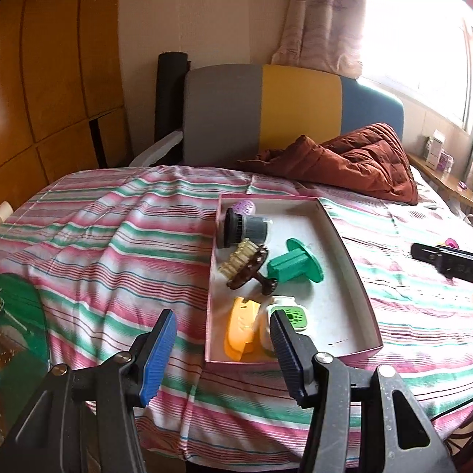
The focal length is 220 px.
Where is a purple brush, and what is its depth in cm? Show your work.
Location: (244, 208)
Edges: (231, 207), (255, 207)
Size in the image = 255 - 231 = 24 px
Physical size ≈ 4.2 cm
Distance from the camera = focal length × physical size / size in the image = 220 × 4.2 / 24 = 38.5 cm
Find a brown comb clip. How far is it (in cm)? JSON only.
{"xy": [246, 266], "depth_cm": 24.0}
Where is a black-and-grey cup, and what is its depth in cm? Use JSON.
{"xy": [246, 229], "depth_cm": 30.4}
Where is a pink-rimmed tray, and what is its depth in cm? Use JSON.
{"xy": [355, 277], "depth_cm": 25.6}
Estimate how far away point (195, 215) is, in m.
0.402
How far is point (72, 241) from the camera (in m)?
0.372
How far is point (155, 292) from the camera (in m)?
0.283
